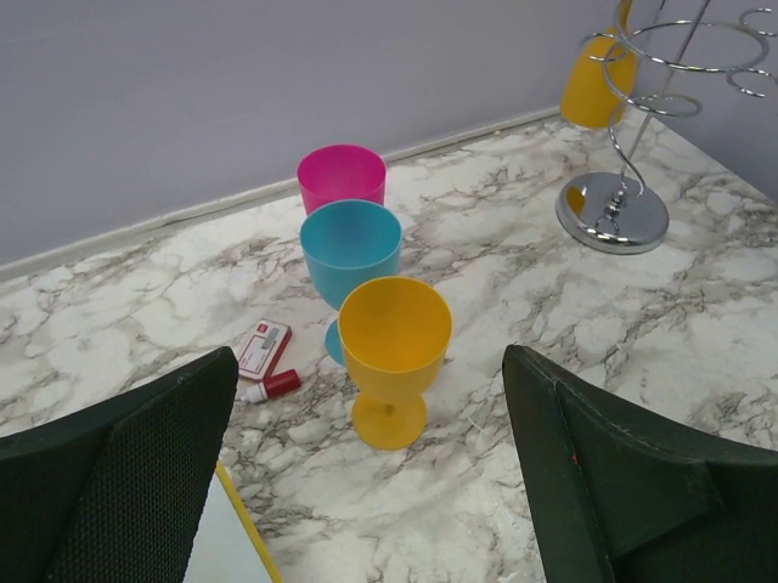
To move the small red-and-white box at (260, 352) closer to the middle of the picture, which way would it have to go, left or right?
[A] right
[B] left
[A] right
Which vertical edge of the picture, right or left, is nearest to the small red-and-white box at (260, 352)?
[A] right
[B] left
[B] left
